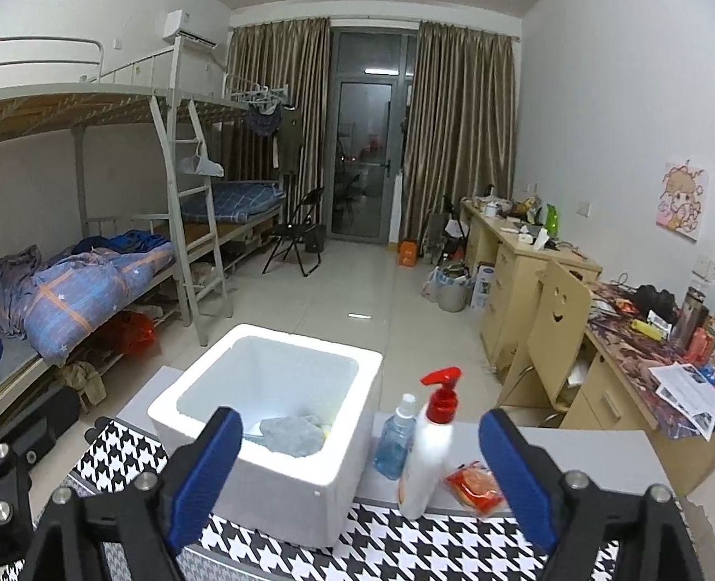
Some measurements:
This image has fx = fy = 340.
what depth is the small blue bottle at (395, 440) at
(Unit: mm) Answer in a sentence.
From where the picture was taken, the small blue bottle at (395, 440) is about 353 millimeters away.
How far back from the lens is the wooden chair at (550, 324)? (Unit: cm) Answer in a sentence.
The distance from the camera to the wooden chair at (550, 324) is 105.7 centimeters.
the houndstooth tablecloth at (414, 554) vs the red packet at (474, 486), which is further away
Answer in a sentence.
Between the houndstooth tablecloth at (414, 554) and the red packet at (474, 486), the more distant from the lens is the red packet.
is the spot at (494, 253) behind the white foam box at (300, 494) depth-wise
yes
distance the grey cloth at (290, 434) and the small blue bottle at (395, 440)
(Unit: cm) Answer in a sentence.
The 3D distance between the grey cloth at (290, 434) and the small blue bottle at (395, 440) comes to 12.0 centimeters.
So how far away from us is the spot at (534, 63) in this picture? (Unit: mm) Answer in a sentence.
Seen from the camera, the spot at (534, 63) lies at a depth of 2416 millimeters.
